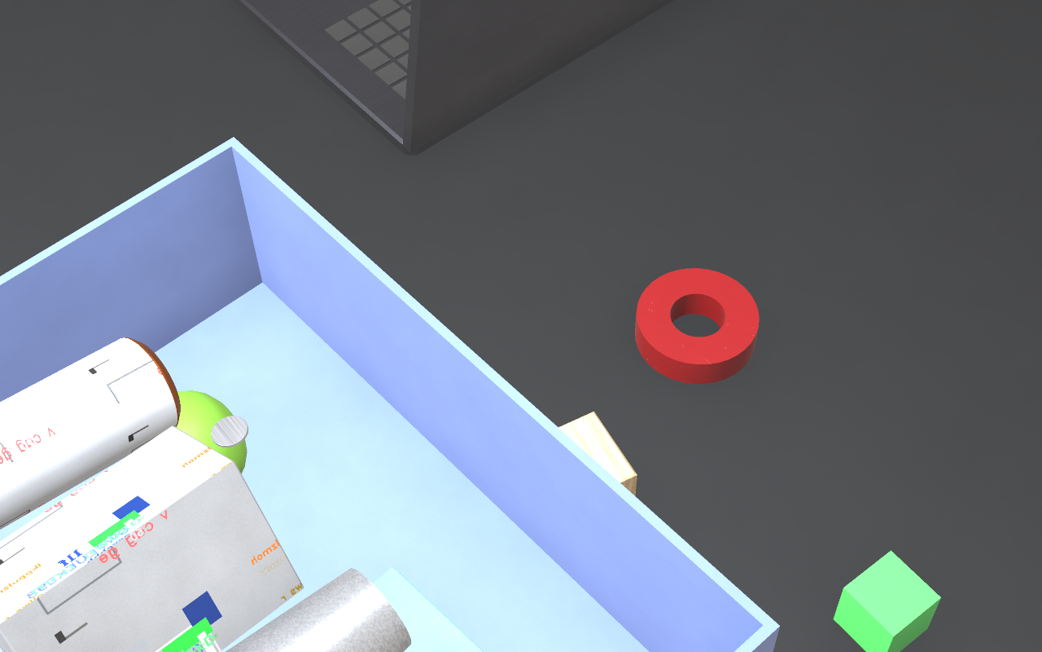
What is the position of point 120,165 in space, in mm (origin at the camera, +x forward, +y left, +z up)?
(994, 260, 104)

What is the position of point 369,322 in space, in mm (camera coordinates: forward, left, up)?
(824, 82, 2)

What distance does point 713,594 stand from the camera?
679 mm

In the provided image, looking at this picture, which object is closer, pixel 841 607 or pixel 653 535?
pixel 653 535

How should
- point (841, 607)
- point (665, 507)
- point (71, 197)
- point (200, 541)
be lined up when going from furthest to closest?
point (71, 197) → point (665, 507) → point (841, 607) → point (200, 541)

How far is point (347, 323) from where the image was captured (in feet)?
2.797

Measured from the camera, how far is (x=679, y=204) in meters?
0.968

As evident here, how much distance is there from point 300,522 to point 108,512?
0.522 feet

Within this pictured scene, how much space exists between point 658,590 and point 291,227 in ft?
0.932

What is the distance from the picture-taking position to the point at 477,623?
78.8cm

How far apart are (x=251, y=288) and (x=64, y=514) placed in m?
0.256

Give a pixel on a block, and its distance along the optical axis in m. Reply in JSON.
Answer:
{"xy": [886, 606], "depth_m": 0.757}

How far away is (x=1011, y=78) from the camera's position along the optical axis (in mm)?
1035

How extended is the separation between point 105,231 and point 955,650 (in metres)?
0.491

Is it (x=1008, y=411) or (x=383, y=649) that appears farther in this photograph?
(x=1008, y=411)

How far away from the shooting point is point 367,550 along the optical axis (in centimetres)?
81.5

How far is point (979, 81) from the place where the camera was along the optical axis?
1.033 meters

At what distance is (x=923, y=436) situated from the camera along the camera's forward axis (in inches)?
33.82
